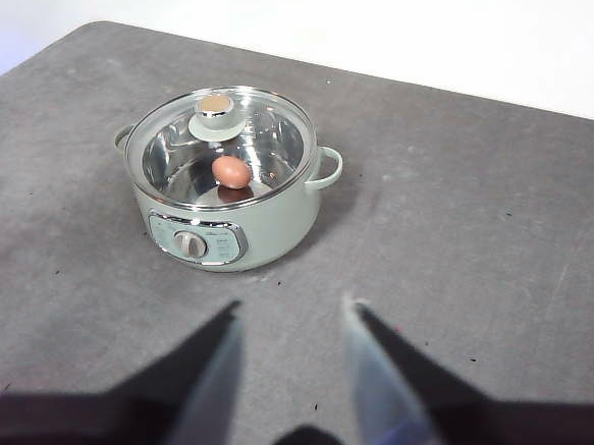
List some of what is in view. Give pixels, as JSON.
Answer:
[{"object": "lid", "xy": [222, 147]}, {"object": "pot", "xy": [222, 198]}]

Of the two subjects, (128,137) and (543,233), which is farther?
(543,233)

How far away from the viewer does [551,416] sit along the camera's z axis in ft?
0.187

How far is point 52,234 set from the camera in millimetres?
661

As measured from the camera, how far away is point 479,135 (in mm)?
772

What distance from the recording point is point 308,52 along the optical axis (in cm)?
94.3

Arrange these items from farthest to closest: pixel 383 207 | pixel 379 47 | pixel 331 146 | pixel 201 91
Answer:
pixel 379 47
pixel 331 146
pixel 383 207
pixel 201 91

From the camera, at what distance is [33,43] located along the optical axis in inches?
49.20

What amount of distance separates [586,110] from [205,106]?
657 millimetres

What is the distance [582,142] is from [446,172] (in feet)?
0.788

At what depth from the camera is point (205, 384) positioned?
0.087 meters

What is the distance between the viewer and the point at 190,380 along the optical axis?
0.083 m

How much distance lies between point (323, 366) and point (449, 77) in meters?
0.604

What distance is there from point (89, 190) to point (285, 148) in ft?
1.057

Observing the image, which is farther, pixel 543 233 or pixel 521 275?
pixel 543 233

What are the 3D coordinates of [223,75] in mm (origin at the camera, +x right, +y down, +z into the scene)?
(-147, -295, 926)

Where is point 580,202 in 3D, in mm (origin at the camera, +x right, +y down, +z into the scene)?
(410, -30, 664)

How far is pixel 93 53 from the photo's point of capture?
3.263 feet
